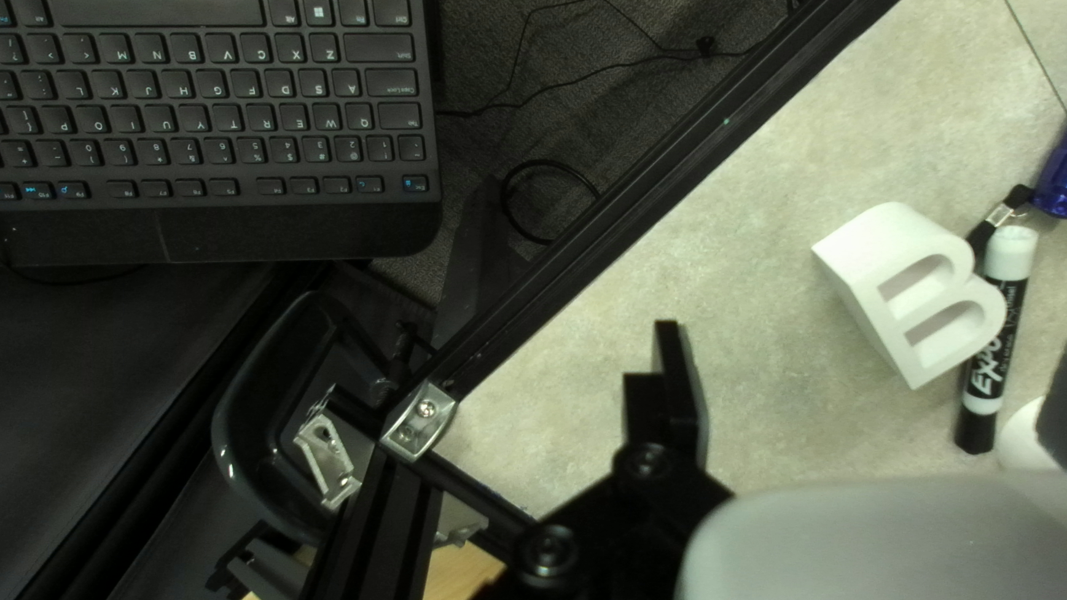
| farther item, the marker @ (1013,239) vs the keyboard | keyboard |
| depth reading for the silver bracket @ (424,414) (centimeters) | 31 |
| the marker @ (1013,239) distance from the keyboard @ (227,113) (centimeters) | 43 |
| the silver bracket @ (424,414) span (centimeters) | 4 |
